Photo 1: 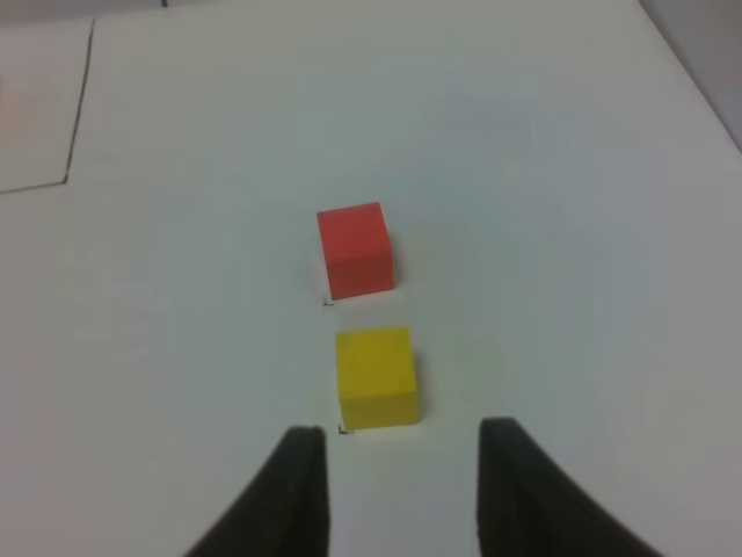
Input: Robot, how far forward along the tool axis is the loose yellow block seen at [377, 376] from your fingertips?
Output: 21.5 centimeters
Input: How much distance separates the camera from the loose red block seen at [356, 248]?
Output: 41.3 centimeters
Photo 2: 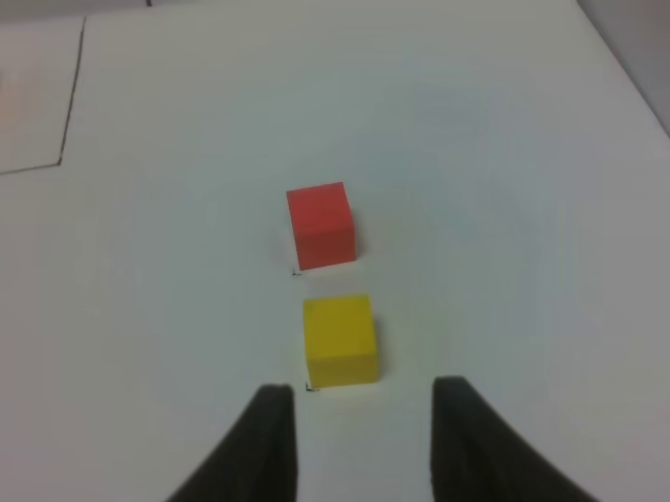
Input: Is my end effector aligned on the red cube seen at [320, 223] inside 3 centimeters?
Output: no
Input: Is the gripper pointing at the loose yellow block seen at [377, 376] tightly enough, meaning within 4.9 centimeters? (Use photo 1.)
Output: no
